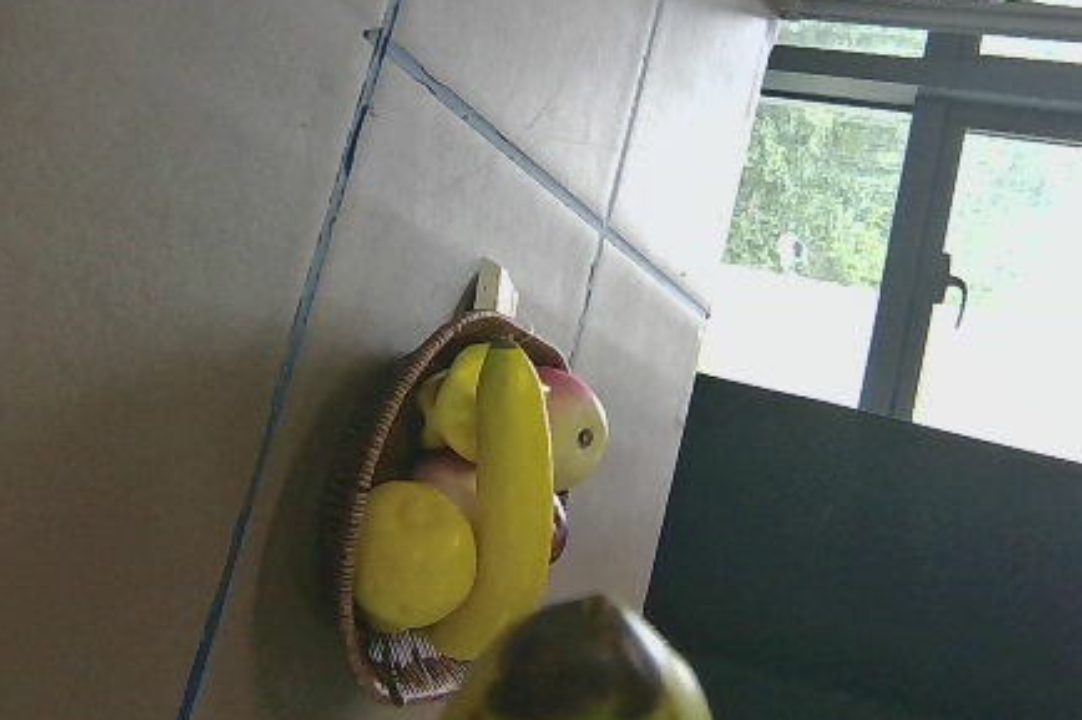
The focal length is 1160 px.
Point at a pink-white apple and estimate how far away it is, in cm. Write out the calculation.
Pixel: (579, 424)
Opposite edges: (570, 375), (584, 479)
Size in pixels = sqrt((584 - 570)^2 + (479 - 375)^2) = 105 px
Real size: about 6.9 cm
Distance = focal length * real size / size in pixels = 1160 * 6.9 / 105 = 76.2 cm
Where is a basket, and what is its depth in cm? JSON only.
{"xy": [400, 671], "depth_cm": 67.8}
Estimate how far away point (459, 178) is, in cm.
72.3
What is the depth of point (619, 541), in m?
1.146
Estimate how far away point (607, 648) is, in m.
0.139
